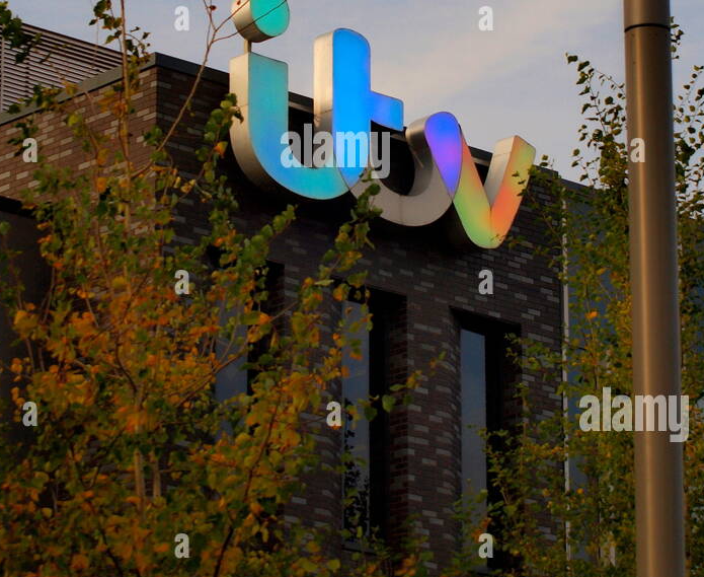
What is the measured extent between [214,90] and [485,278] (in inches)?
200

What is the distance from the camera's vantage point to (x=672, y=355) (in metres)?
8.82

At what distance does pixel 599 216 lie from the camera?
2065cm

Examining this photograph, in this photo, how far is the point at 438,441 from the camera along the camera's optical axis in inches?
958

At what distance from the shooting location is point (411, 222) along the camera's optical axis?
24.2 metres

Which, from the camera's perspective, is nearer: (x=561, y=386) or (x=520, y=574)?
(x=561, y=386)

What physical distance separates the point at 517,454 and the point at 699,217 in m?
3.39

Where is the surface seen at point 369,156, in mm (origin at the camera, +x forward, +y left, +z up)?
(23324, -221, 1683)

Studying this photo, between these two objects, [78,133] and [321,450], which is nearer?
[78,133]

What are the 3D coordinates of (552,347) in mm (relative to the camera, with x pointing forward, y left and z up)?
(26413, -2887, -843)

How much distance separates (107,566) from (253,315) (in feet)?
6.32

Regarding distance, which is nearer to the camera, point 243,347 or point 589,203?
point 243,347

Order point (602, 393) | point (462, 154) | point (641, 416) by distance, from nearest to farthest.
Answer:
point (641, 416)
point (602, 393)
point (462, 154)

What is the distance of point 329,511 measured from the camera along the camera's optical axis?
22.8m

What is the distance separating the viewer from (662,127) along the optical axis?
29.7ft

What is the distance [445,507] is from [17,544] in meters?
12.8

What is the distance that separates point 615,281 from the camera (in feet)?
66.4

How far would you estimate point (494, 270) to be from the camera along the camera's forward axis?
1017 inches

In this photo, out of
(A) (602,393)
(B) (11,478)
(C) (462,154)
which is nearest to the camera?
(B) (11,478)

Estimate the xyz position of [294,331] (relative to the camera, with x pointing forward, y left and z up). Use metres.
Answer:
(11.83, 0.37, -0.27)

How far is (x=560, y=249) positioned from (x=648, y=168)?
1234 centimetres

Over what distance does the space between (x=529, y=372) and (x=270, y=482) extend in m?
13.9

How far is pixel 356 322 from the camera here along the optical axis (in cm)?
1179
